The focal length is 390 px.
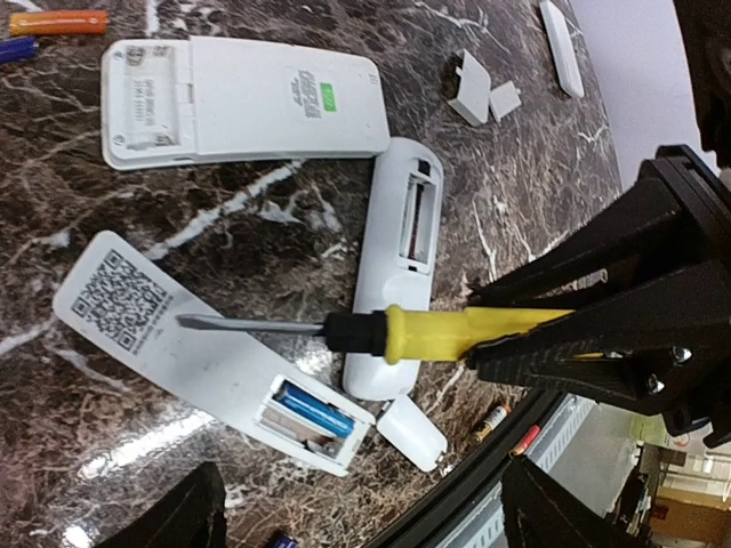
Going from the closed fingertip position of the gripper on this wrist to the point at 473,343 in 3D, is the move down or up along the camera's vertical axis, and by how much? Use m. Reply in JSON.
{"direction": "up", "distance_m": 0.034}

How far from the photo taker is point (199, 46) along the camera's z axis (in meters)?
0.13

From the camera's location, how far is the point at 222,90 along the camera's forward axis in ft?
0.46

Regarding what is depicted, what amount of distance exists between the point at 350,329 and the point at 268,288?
7.0 centimetres

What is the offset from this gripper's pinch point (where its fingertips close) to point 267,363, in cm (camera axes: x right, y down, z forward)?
(-3.7, -1.9, 5.8)

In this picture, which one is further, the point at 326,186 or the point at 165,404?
the point at 326,186

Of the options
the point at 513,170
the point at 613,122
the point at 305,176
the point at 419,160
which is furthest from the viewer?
the point at 613,122

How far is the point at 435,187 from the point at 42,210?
19.3cm

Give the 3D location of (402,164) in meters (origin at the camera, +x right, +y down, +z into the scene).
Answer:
(0.025, -0.058, 0.200)

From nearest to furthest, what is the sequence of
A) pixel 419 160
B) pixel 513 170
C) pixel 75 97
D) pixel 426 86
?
pixel 75 97 → pixel 419 160 → pixel 426 86 → pixel 513 170

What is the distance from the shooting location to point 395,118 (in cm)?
22.3

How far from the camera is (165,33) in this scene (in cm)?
13.8

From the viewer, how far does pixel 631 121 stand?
1.778ft

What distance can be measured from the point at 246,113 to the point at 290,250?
6.5 centimetres

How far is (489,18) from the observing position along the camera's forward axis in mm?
304

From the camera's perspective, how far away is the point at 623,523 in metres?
2.23

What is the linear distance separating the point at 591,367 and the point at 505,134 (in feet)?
0.81

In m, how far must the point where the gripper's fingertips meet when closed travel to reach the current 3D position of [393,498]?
0.16

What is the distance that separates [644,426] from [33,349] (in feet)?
3.00

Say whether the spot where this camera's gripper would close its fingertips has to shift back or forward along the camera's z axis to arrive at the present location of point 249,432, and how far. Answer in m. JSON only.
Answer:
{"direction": "forward", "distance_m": 0.052}

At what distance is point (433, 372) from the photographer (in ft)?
0.79

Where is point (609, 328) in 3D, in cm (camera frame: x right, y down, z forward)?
(6.8, 1.4, 8.9)

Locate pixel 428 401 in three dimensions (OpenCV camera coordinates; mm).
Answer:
(46, 80, 238)

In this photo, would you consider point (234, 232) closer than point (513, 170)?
Yes

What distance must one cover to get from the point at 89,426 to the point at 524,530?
15.3cm

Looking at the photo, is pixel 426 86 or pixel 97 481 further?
pixel 426 86

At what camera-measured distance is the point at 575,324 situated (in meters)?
0.10
